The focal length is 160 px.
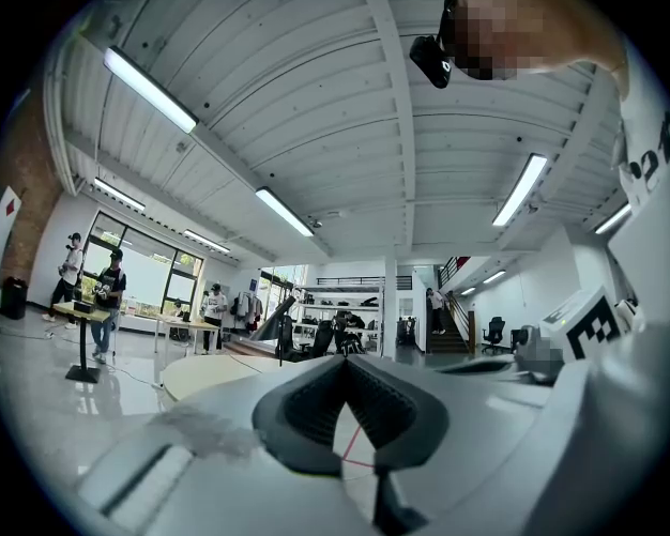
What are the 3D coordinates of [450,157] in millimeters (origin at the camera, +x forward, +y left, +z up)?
(1158, -1074, 1052)

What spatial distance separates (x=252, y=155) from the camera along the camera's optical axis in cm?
136.8

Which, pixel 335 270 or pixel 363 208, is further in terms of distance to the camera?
pixel 335 270

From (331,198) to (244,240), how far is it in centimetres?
227.0

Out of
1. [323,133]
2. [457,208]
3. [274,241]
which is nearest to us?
[323,133]

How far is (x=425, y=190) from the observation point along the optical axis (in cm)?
161.8

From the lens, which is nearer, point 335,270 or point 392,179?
point 392,179

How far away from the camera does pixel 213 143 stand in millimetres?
1083

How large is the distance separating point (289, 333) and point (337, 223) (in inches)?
72.37

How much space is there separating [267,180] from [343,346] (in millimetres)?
2175

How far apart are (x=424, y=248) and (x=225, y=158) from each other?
3168 millimetres

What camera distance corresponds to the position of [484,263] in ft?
9.348

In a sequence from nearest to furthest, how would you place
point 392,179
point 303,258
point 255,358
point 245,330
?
point 255,358 < point 392,179 < point 303,258 < point 245,330

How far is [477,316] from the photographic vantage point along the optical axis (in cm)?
378.4

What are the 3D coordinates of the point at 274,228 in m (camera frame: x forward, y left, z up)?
(2.740, 1.073, 0.707)

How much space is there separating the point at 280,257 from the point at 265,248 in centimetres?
44.2

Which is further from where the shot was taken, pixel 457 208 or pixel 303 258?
pixel 303 258

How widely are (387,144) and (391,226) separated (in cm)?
134.3

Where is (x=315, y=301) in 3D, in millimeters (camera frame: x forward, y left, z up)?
(3199, 400, -671)

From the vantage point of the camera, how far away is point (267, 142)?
49.00 inches

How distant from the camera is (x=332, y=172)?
5.164ft

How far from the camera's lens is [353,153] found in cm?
133.4

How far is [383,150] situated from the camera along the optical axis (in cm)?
126.1
